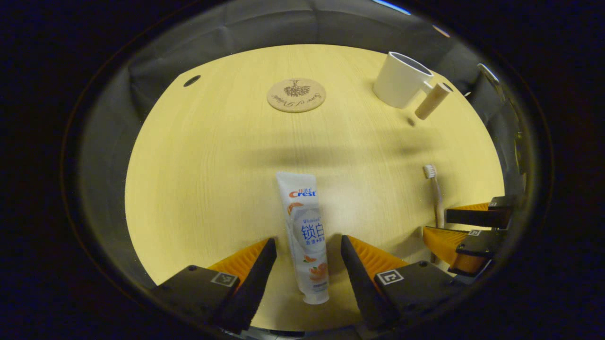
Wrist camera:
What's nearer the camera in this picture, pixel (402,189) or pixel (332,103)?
pixel (402,189)
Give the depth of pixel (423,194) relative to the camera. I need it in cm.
17.5
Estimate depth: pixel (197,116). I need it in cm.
21.3
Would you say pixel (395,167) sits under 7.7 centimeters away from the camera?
No.
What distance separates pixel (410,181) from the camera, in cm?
18.2
